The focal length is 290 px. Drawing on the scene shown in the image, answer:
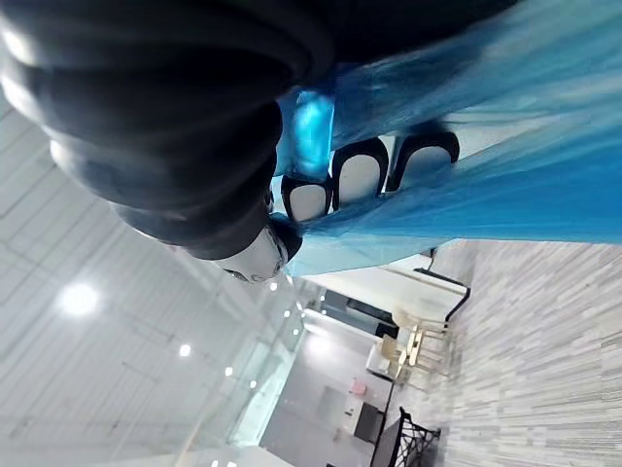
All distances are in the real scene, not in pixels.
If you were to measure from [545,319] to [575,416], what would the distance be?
0.604 m

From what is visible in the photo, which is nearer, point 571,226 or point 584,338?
point 571,226

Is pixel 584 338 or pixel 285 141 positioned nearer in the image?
pixel 285 141

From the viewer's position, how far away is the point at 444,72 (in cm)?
9.2

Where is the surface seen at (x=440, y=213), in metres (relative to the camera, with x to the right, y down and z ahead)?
(0.047, -0.010, 0.099)

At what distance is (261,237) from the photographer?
0.330 feet

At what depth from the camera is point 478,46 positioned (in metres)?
0.087

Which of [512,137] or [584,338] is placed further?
[584,338]

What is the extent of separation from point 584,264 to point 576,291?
0.144 metres

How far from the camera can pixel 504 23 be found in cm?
8.3

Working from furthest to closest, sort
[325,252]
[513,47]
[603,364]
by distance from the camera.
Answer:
[603,364] > [325,252] > [513,47]

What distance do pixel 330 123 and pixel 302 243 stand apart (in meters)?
0.051

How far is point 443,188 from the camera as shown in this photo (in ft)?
0.323

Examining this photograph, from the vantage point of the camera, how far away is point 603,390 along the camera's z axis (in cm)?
110.5

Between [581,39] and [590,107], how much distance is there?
0.026 m

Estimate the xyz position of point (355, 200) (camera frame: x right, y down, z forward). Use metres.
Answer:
(0.019, -0.016, 0.107)

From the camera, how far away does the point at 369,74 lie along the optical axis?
9.0cm

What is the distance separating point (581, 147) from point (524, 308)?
236.3cm

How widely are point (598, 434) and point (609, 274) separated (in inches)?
26.00

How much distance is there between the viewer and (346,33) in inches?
2.88

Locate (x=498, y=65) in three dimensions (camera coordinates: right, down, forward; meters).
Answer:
(0.060, -0.055, 0.090)

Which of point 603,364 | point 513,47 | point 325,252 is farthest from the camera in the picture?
point 603,364

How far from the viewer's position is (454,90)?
0.309 ft
